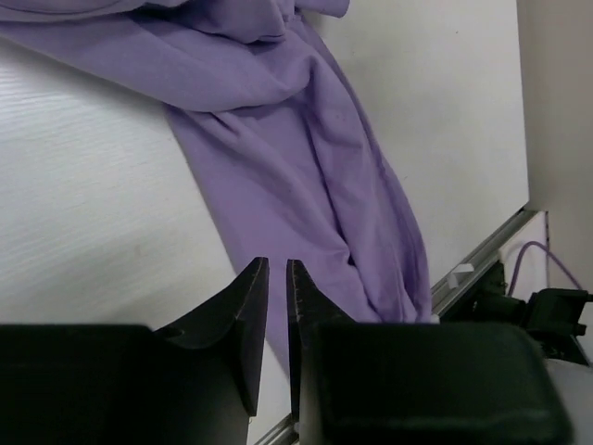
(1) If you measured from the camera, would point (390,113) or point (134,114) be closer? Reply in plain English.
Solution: It looks like point (134,114) is nearer.
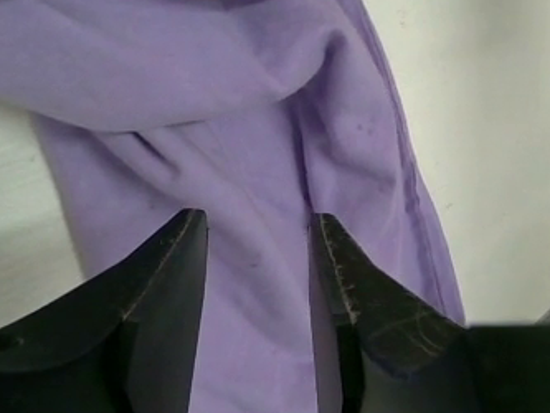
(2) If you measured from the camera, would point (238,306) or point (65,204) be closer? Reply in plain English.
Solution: It looks like point (65,204) is nearer.
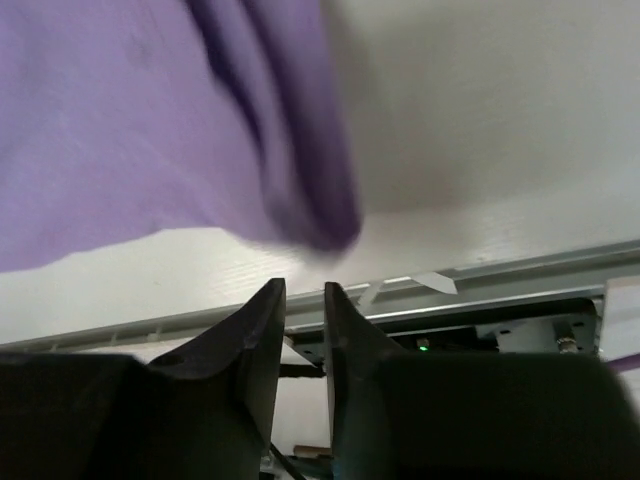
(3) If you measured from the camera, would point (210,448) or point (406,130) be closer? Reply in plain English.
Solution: It looks like point (210,448) is nearer.
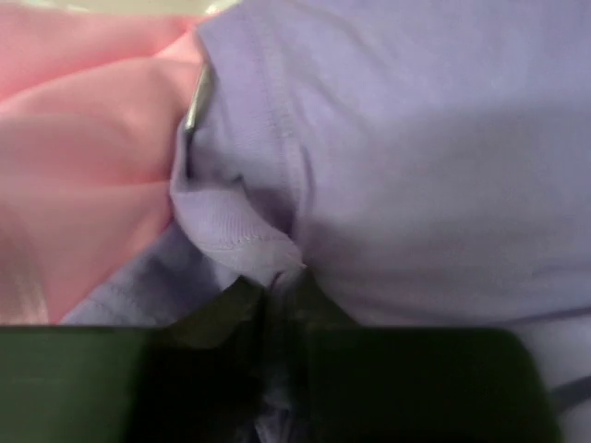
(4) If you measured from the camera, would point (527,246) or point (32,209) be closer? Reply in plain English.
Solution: It looks like point (32,209) is nearer.
